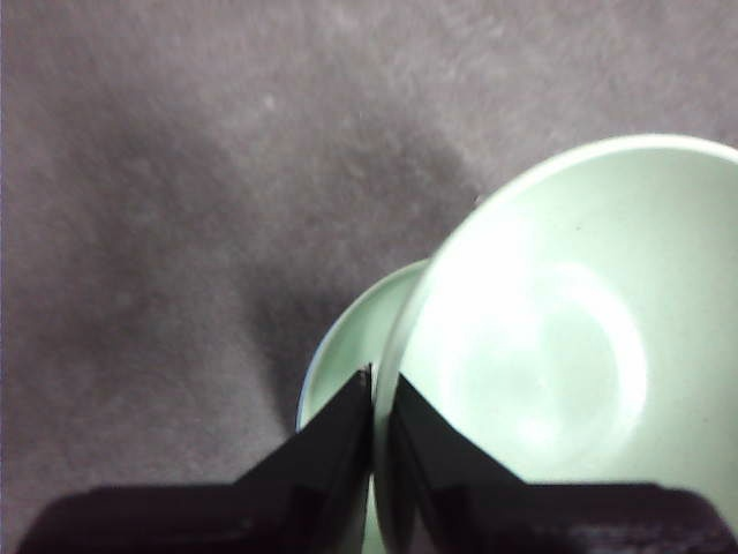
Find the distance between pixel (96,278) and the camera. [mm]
251 millimeters
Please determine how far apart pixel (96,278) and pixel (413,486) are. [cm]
21.9 centimeters
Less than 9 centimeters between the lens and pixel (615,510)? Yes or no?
yes
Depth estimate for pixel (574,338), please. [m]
0.159 meters
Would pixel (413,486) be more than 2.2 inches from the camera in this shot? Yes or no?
yes
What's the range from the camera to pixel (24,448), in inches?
8.9 inches
